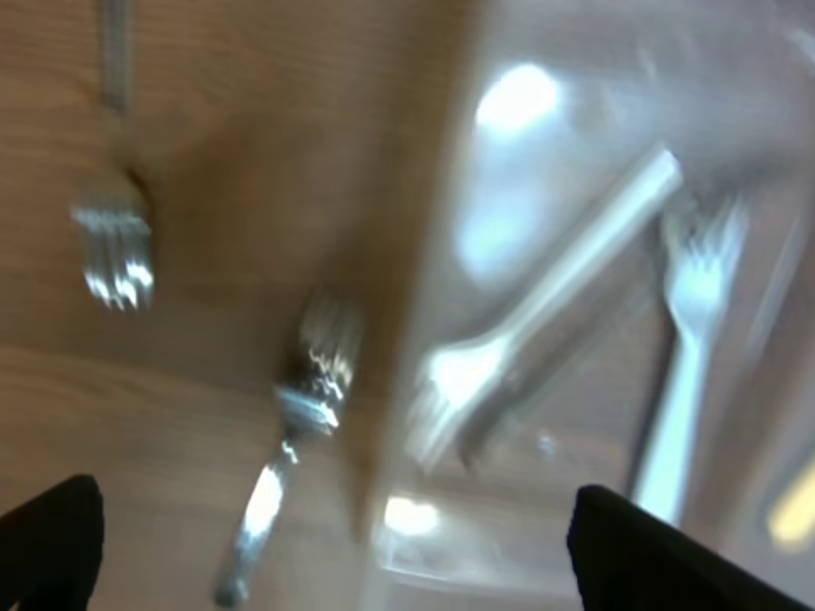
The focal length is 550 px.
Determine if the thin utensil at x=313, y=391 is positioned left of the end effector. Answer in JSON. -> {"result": true}
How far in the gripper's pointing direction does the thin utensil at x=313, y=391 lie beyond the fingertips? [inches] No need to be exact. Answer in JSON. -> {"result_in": 6}
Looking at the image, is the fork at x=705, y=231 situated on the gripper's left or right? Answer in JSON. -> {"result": "right"}
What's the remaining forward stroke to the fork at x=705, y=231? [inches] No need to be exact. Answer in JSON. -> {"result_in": 6}
